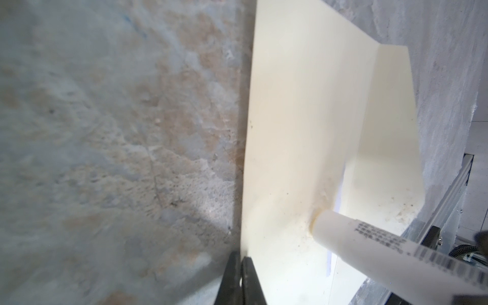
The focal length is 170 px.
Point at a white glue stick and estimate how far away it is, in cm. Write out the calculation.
Pixel: (426, 276)
Opposite edges: (388, 289), (407, 240)
Size in pixels = √((407 − 388)² + (289 − 240)²) = 53 px
Real size ≈ 2.4 cm
Distance from the camera = focal length × real size ÷ size in pixels = 170 × 2.4 ÷ 53 = 7.7 cm
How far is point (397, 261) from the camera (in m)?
0.08
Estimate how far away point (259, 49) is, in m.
0.08
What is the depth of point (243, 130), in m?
0.08
